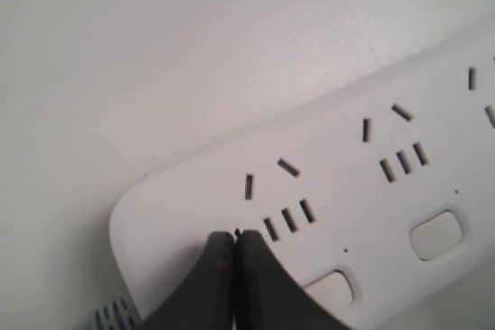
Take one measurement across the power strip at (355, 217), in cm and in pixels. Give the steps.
Actual size ≈ 7.0 cm
Edge pixels: (305, 107), (398, 311)
Apparent size = √((398 - 305)² + (311 - 107)²) = 224 px
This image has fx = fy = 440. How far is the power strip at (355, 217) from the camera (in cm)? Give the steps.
Distance from the camera = focal length × actual size / apparent size = 440 × 7.0 / 224 = 13.8 cm
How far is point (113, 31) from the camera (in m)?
0.160
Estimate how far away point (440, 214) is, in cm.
14.3
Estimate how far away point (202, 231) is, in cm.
13.0
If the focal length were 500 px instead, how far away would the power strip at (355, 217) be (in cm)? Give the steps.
Distance from the camera = focal length × actual size / apparent size = 500 × 7.0 / 224 = 15.6 cm
